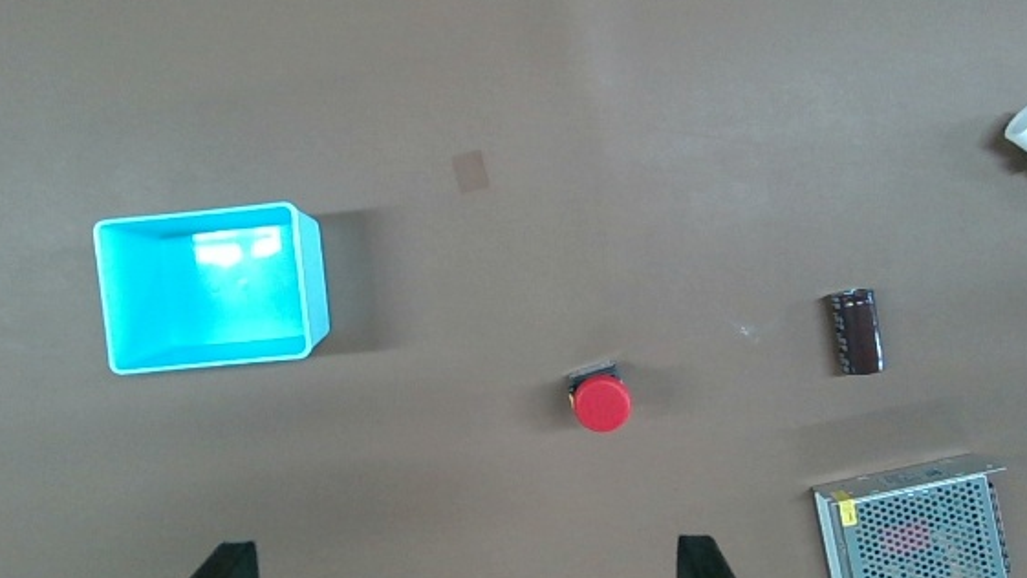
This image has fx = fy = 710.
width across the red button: 4.0 centimetres
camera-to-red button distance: 48.0 centimetres
